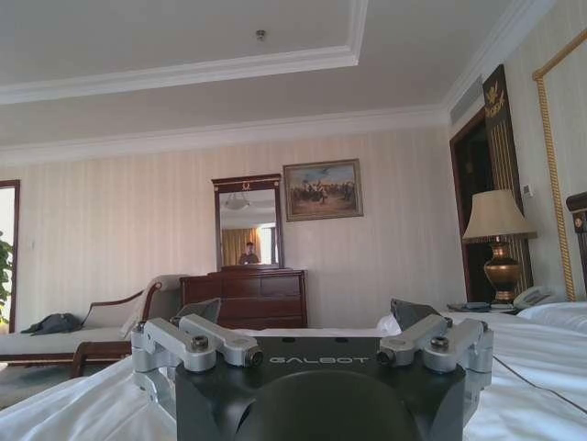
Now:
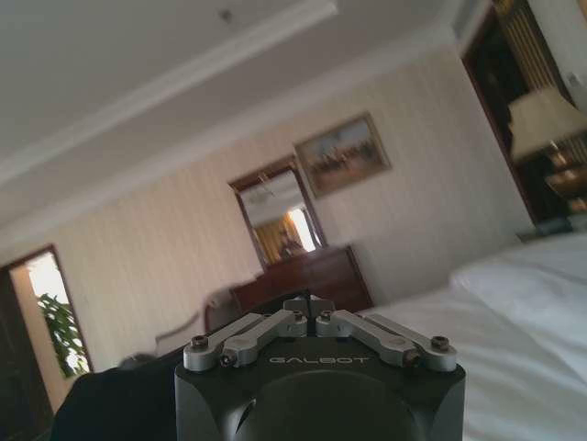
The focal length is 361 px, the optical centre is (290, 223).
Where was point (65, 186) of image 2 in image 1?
[54, 130]
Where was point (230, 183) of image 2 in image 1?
[214, 181]
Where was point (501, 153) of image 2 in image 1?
[458, 232]
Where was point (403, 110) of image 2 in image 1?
[388, 168]
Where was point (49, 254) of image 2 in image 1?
[12, 190]
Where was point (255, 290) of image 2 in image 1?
[204, 286]
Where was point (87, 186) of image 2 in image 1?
[75, 137]
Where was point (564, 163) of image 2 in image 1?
[501, 256]
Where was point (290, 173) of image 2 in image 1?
[271, 190]
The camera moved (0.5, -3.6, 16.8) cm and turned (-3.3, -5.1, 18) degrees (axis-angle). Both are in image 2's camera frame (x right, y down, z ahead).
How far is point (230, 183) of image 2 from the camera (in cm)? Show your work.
Same point in image 1: (214, 181)
Lens distortion: small
Corrected for the turn = (214, 181) rotated by (3.3, 5.1, -18) degrees = (234, 181)
Shift in x = 234 - 230 = 4 px, too small to triangulate
Estimated depth ≈ 359.3 cm
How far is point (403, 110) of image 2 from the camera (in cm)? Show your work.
Same point in image 1: (388, 168)
Lens distortion: small
Corrected for the turn = (388, 168) rotated by (3.3, 5.1, -18) degrees = (398, 111)
Shift in x = 398 - 403 = -5 px, too small to triangulate
Estimated depth ≈ 336.1 cm
